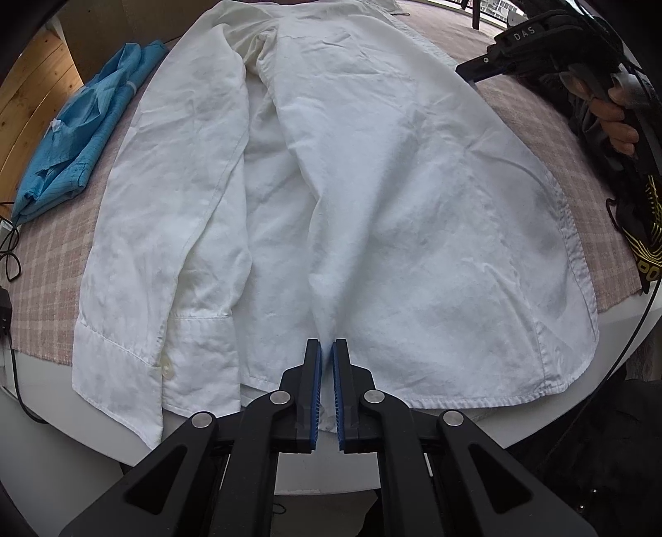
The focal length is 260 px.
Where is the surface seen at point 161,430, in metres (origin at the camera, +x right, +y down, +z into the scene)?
(-0.104, 0.096, 0.113)

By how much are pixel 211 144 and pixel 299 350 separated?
0.508 ft

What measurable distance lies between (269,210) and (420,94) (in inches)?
6.26

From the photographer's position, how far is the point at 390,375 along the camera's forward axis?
12.4cm

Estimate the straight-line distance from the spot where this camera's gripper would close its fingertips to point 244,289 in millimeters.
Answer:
53

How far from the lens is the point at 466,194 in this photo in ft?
0.466

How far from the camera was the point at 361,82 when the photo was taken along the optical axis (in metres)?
0.157

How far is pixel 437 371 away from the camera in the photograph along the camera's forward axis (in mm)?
122

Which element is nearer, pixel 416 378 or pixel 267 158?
pixel 416 378

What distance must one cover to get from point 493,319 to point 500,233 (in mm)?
57

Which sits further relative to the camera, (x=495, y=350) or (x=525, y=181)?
(x=525, y=181)

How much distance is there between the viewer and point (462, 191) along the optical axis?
14.3 centimetres

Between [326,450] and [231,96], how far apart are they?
9.78 inches

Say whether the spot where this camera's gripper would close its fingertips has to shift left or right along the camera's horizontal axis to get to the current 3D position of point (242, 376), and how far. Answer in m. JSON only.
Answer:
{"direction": "left", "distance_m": 0.045}

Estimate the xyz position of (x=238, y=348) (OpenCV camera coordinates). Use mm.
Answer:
(-48, 37, 127)

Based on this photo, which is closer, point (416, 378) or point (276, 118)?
point (416, 378)

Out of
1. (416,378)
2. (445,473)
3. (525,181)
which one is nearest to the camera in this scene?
(445,473)

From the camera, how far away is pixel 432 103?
0.157 metres

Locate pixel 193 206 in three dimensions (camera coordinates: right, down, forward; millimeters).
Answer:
(-87, -48, 144)

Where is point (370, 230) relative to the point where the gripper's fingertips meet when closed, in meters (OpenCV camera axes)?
(0.024, -0.061, 0.003)

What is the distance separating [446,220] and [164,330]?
183 millimetres

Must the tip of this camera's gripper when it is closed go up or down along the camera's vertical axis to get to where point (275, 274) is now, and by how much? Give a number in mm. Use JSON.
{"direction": "up", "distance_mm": 37}

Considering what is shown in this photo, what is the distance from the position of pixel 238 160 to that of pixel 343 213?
81mm

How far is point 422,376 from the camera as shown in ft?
0.399

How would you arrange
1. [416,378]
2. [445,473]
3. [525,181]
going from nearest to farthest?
[445,473] → [416,378] → [525,181]

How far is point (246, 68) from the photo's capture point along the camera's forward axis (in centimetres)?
17.0

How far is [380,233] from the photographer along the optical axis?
0.448 ft
